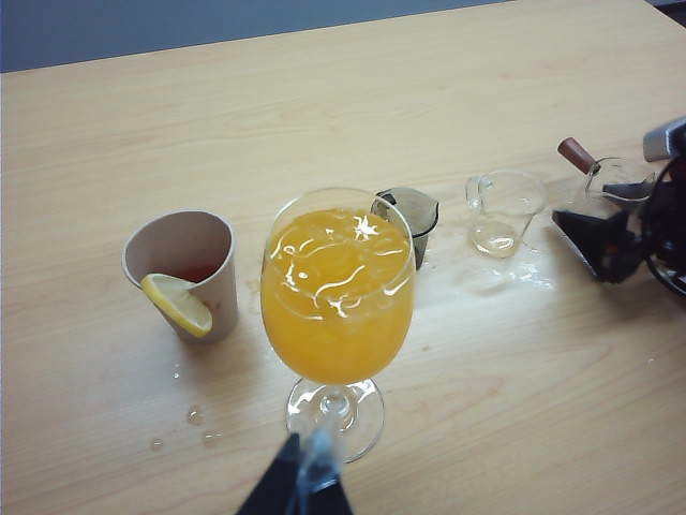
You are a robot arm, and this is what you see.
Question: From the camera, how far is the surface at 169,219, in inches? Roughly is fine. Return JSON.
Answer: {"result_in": 14}

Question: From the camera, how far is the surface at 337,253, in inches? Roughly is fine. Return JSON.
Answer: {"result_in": 9}

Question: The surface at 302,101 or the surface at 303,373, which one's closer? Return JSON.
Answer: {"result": "surface at 303,373"}

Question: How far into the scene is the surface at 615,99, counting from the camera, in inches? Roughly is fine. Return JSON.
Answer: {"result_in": 25}

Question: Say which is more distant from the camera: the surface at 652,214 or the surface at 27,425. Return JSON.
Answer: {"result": "surface at 652,214"}

